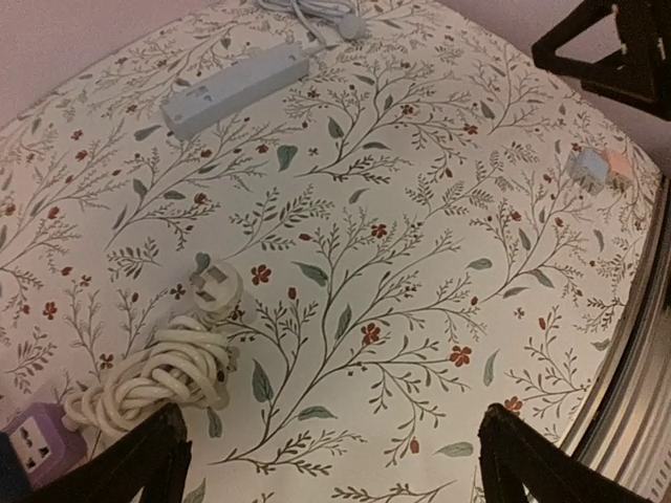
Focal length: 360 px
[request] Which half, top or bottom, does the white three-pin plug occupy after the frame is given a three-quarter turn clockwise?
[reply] Bottom.
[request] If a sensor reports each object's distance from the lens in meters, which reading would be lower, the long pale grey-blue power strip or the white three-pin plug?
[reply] The white three-pin plug.
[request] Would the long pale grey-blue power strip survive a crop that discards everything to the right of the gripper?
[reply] Yes.
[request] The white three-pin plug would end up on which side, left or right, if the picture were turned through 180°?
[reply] Right.
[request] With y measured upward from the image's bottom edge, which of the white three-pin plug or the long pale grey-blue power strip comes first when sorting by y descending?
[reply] The long pale grey-blue power strip.
